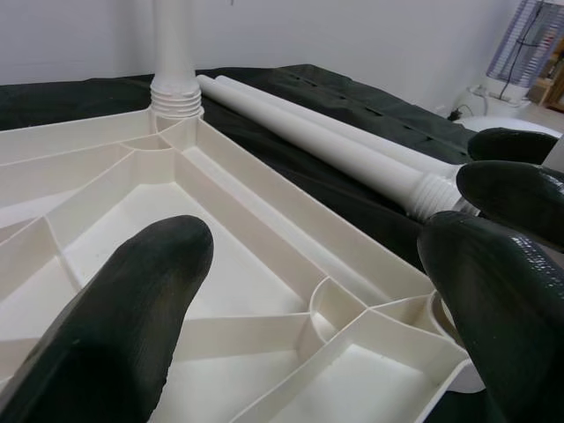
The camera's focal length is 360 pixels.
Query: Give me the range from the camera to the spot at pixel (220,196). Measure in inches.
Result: 9.7 in
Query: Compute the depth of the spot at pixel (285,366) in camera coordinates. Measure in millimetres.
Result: 170 mm
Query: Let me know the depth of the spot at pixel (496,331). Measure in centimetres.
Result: 6.9 cm
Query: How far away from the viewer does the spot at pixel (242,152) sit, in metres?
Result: 0.280 m
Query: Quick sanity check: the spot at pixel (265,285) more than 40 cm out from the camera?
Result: no
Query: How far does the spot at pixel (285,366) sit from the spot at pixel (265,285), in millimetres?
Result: 53 mm
